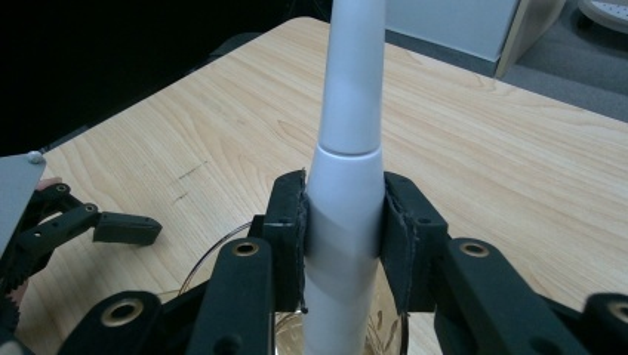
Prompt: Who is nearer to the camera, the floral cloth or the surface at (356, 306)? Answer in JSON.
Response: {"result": null}

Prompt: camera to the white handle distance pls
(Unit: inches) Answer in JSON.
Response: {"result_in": 3.2}

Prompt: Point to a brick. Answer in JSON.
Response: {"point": null}

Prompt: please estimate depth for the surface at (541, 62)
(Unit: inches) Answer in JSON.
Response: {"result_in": 49.3}

